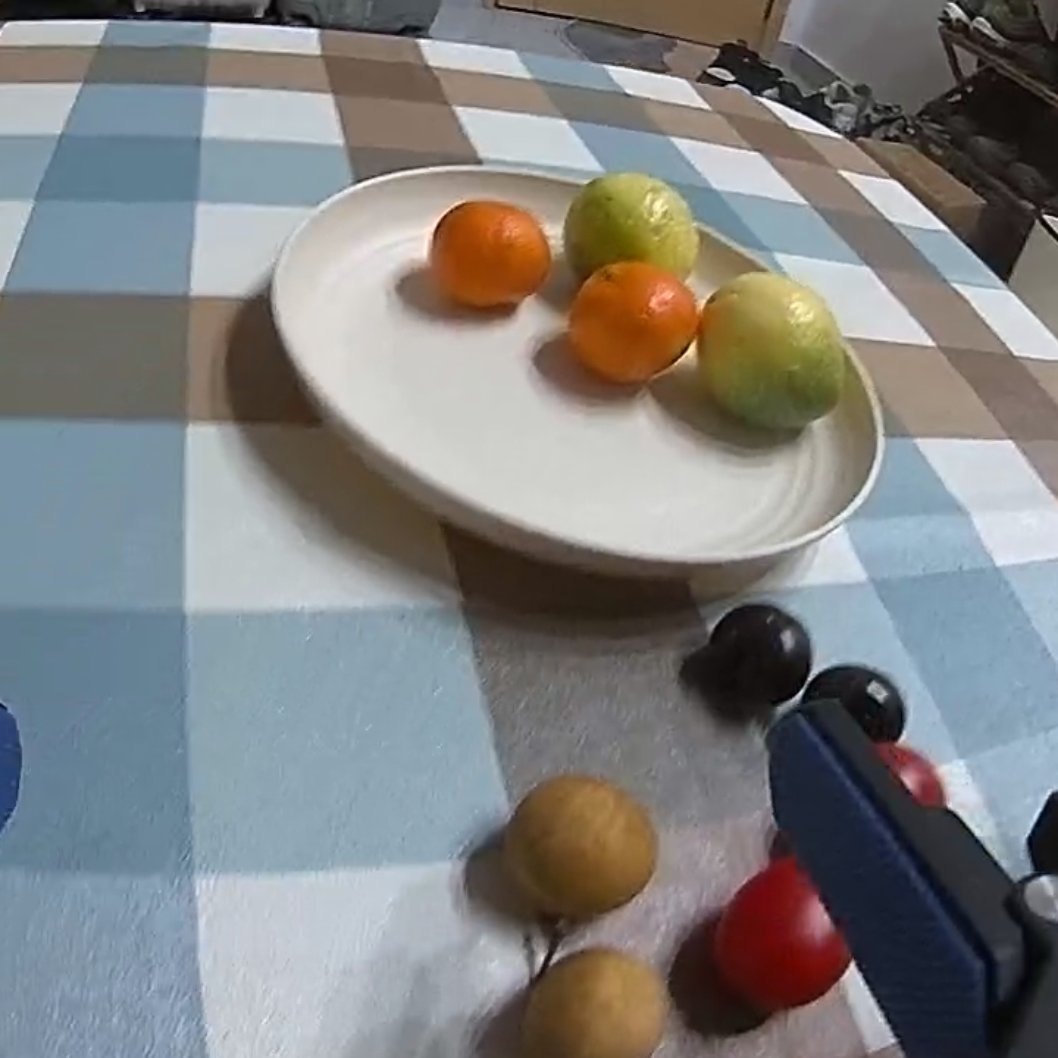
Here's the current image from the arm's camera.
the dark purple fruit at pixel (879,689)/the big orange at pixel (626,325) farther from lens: The big orange
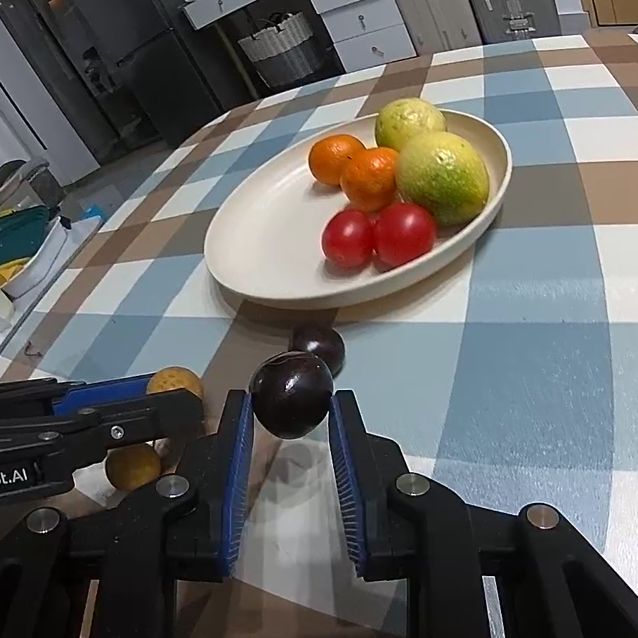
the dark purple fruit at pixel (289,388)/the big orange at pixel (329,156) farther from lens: The big orange
